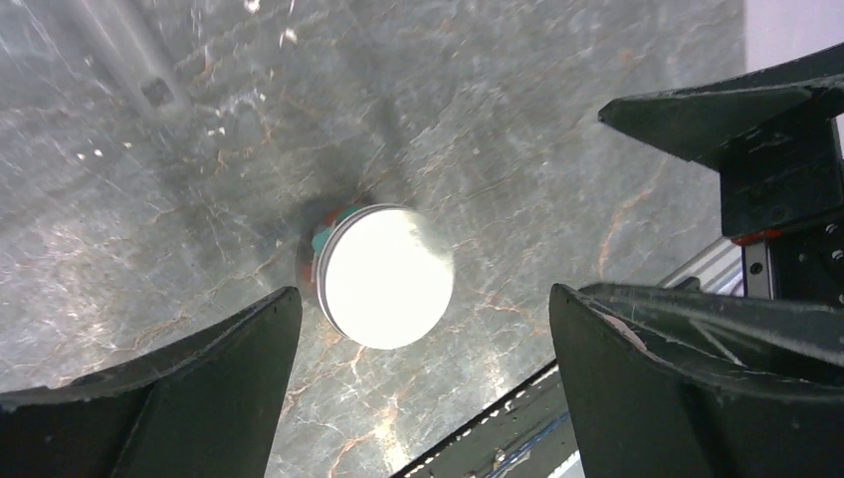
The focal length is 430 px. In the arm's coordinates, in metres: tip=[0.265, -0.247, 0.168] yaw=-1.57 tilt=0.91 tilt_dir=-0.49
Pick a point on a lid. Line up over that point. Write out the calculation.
Lid: at (385, 268)
Where the gripper would land: (335, 260)
Error right in the image ≈ 0.029 m
Error up in the image ≈ -0.007 m
Image right, in the arm's axes = (cos(yaw), sin(yaw)) = (cos(-1.57), sin(-1.57)) = (0.001, -1.000)
Image up, in the arm's axes = (-sin(yaw), cos(yaw)) = (1.000, 0.001)
Move = error right × image right + error up × image up = 0.029 × (0.001, -1.000) + (-0.007) × (1.000, 0.001) = (-0.007, -0.029) m
Target = tip + move = (0.265, -0.247) + (-0.007, -0.029) = (0.258, -0.276) m
Distance to move = √((-0.007)² + (-0.029)²) = 0.030 m
Lined up before the move (within 0.02 m)? 0.030 ≥ 0.02, so no
